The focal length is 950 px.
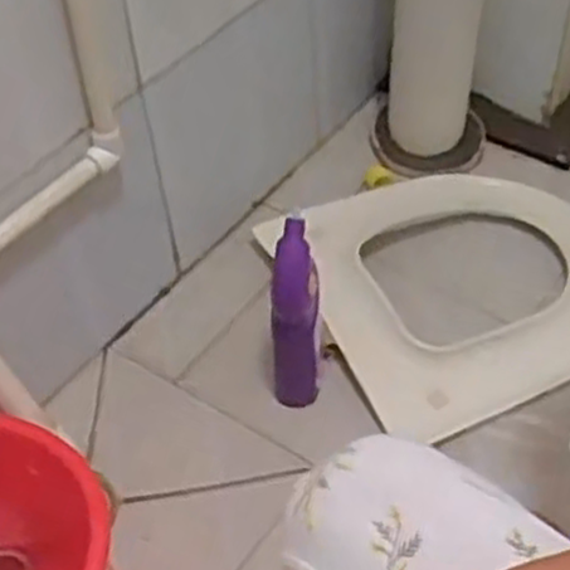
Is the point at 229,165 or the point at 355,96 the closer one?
the point at 229,165

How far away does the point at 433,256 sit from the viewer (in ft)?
4.207

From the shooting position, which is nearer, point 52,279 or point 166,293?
point 52,279

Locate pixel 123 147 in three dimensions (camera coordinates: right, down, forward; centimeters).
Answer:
(-16.3, -13.8, 101.9)

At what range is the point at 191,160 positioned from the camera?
129.3cm

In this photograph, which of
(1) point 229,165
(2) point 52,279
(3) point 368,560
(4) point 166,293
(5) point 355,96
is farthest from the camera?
(5) point 355,96

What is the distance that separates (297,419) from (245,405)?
0.064m

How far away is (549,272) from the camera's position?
1258 millimetres

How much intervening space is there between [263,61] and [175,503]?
570 mm

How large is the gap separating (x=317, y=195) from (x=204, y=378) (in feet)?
1.312

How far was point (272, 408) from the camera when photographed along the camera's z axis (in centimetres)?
109.4

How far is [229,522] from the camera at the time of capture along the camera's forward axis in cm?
99.1

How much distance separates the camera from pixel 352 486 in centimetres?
46.4

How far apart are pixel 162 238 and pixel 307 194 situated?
0.969 feet

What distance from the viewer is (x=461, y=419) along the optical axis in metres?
1.090

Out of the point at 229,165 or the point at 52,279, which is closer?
the point at 52,279

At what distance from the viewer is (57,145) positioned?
3.201 ft

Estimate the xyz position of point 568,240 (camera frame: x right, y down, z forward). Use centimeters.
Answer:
(39.0, -6.2, 129.9)

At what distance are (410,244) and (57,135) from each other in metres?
0.504

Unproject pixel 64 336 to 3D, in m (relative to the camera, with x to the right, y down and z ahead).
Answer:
(-0.245, 0.060, 1.101)

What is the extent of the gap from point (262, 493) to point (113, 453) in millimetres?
199

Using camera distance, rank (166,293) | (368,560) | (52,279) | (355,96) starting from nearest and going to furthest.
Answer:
(368,560) → (52,279) → (166,293) → (355,96)

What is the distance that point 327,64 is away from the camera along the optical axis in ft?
4.631
